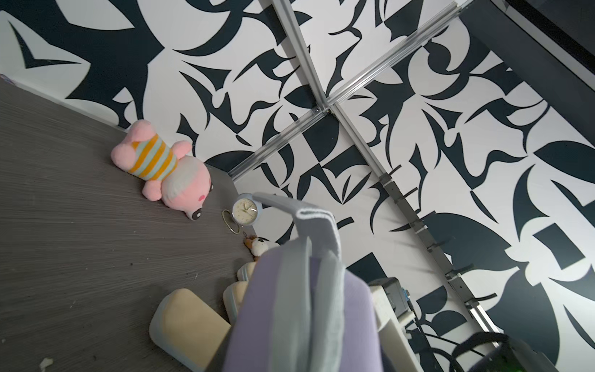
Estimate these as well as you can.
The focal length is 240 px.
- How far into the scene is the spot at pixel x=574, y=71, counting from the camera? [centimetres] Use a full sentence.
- Seen from the camera, the spot at pixel x=574, y=71 lies at a depth of 155.3 centimetres.
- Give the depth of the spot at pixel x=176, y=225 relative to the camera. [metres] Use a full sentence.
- The distance between the lens and the spot at pixel x=176, y=225 is 0.495 metres.
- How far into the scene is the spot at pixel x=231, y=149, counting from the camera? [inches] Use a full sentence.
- The distance between the lens and the spot at pixel x=231, y=149 is 32.4 inches.
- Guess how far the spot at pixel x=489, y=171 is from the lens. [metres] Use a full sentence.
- From where the picture was taken, the spot at pixel x=489, y=171 is about 0.690 metres away.
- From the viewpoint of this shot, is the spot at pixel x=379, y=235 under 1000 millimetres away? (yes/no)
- Yes
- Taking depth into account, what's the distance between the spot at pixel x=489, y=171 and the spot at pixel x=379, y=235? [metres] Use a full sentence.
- Between the spot at pixel x=489, y=171 and the spot at pixel x=379, y=235, the distance is 0.348 metres.
